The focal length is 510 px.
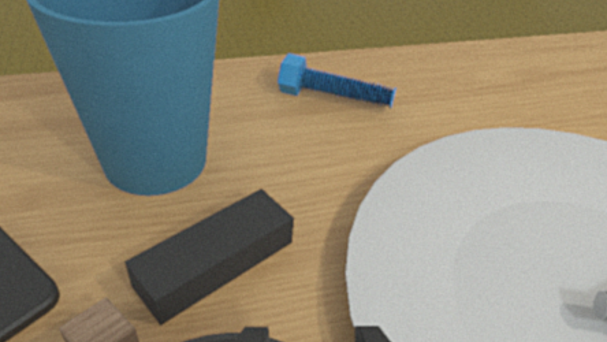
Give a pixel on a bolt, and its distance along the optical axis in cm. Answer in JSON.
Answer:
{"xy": [328, 84], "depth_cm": 36.6}

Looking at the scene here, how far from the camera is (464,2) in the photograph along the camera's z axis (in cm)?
227.3

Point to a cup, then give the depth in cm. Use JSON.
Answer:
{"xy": [137, 63], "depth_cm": 22.6}

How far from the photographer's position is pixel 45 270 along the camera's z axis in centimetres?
25.3

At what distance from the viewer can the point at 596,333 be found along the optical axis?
243 mm

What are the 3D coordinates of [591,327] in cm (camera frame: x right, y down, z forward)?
(13.8, 7.5, 24.5)

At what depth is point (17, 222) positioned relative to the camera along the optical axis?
0.898 ft

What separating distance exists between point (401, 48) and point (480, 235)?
0.21m

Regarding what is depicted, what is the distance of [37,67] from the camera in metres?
1.66

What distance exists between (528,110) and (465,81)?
0.05 m

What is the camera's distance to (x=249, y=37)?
1.90 metres

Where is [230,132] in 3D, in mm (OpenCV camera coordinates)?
(-48, -26, 342)

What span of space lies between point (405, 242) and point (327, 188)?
0.209 feet

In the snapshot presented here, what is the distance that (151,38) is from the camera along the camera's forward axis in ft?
0.72

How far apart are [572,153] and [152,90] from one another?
0.852 feet

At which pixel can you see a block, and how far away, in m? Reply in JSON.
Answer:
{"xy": [209, 255], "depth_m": 0.241}

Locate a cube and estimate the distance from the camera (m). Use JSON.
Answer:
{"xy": [101, 341], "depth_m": 0.205}

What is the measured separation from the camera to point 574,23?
218.9 cm

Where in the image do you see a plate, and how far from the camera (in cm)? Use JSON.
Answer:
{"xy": [529, 268], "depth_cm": 26.9}
